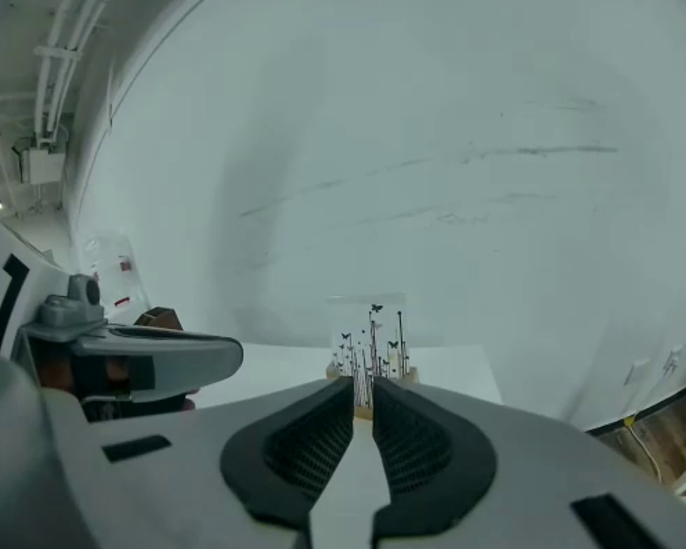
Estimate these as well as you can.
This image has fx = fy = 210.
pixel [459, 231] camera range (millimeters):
408
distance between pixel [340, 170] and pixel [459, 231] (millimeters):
304
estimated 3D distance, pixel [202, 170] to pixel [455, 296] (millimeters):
868
